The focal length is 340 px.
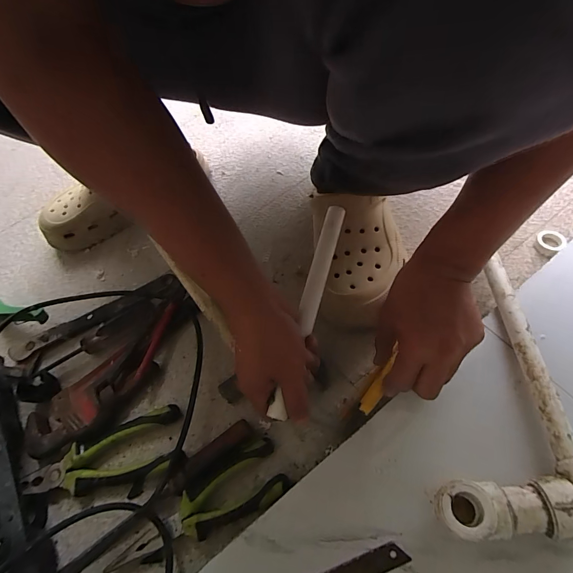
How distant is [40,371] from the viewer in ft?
1.467

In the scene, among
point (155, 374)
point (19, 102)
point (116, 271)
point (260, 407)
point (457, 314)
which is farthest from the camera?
point (116, 271)

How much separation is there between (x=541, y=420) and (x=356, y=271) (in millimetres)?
228

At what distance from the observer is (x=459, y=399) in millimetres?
350

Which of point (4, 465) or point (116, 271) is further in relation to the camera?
point (116, 271)

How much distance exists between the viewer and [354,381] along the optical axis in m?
0.396

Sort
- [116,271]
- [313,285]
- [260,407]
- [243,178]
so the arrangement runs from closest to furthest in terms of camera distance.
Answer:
[260,407], [313,285], [116,271], [243,178]

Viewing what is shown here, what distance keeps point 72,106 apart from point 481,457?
44.9cm

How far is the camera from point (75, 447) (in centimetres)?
38.0

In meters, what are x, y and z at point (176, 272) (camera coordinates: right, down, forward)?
(-0.148, -0.019, 0.465)

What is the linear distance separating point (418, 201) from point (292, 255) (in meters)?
0.203

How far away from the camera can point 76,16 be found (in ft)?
0.741

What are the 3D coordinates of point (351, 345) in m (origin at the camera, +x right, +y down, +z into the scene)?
(0.077, 0.070, 0.407)

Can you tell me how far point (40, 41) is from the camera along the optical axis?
221 millimetres

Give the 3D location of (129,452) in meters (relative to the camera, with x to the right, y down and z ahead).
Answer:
(-0.178, 0.189, 0.393)

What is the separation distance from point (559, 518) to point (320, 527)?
0.186 meters

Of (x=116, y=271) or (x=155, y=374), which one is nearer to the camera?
(x=155, y=374)

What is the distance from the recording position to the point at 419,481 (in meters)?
0.318

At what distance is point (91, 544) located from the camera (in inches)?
13.64

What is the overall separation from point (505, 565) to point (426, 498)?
71 millimetres

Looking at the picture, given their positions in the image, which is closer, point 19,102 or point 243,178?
point 19,102

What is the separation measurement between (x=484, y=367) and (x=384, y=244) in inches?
6.84

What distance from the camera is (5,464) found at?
0.355m
